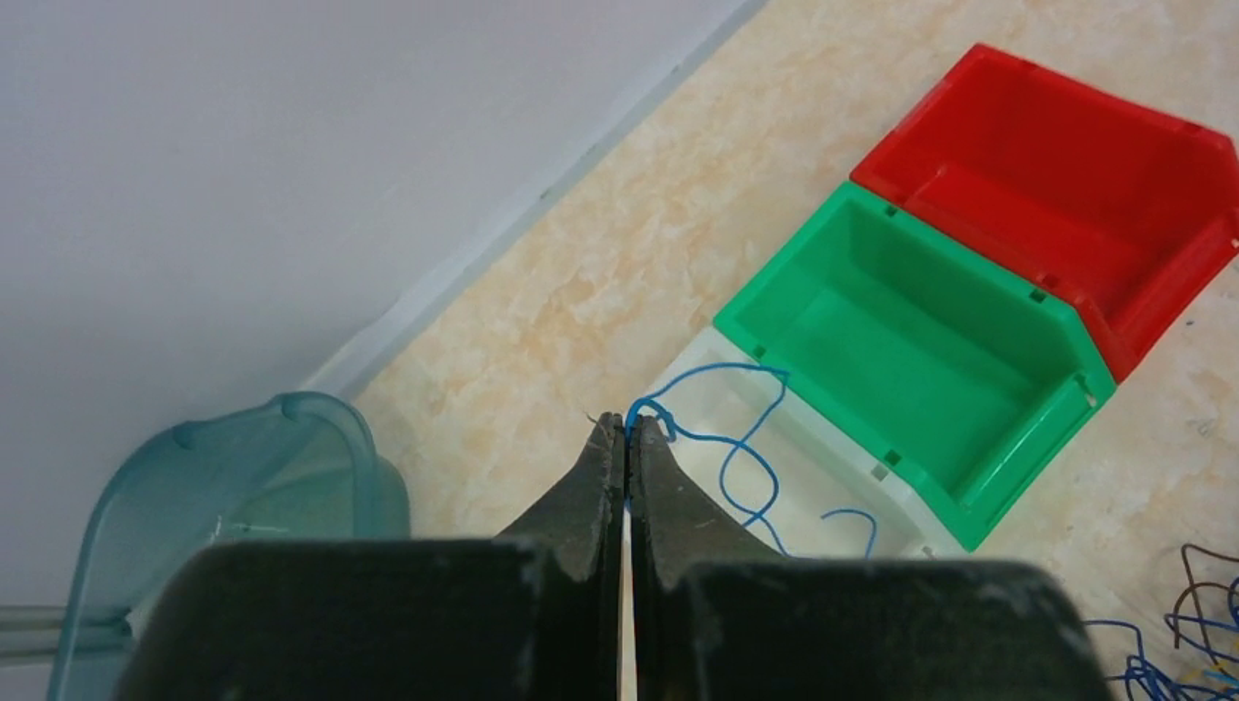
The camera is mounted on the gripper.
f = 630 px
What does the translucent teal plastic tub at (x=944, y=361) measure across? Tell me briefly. Just about 11.9 cm.
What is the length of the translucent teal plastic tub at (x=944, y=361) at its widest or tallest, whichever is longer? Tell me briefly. 18.0 cm or so.
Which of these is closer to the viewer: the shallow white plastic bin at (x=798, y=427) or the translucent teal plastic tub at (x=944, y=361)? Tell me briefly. The shallow white plastic bin is nearer the lens.
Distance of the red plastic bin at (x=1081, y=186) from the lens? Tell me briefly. Looks like 38.2 cm.
